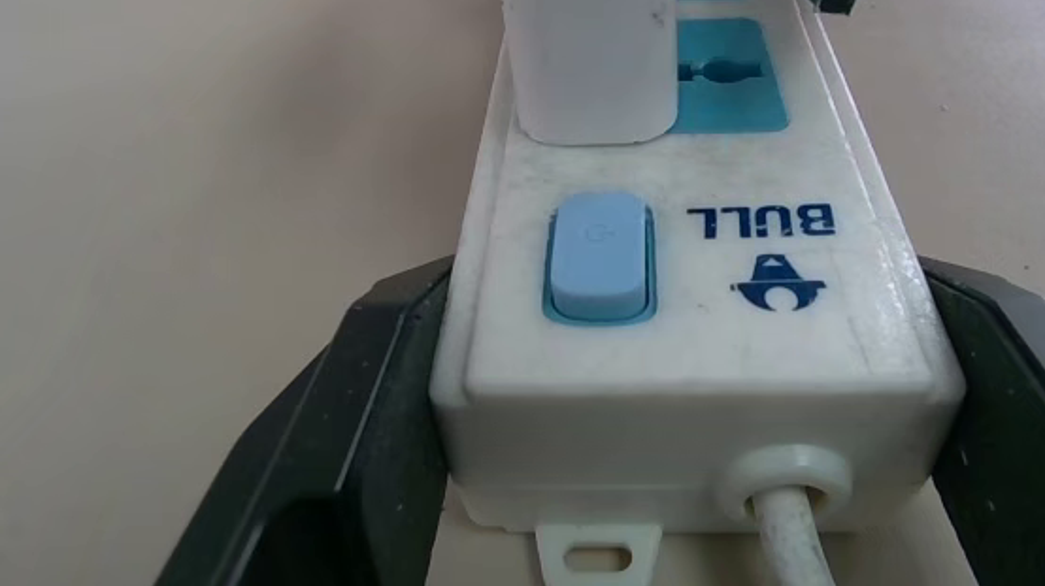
The range from the camera to the power strip is 3 inches.
From the viewpoint of this photo, the switch is 3 inches away.
